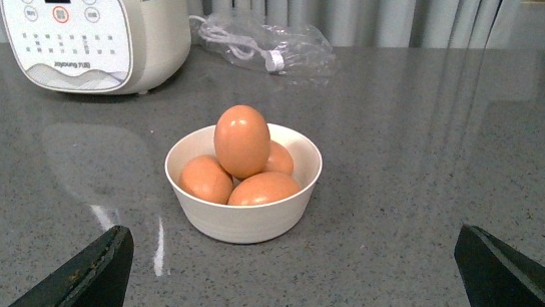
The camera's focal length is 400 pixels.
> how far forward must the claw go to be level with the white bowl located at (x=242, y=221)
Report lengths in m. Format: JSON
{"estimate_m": 0.131}
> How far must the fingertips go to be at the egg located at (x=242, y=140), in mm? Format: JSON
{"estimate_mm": 185}
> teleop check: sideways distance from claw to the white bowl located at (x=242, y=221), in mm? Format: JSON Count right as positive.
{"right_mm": -16}
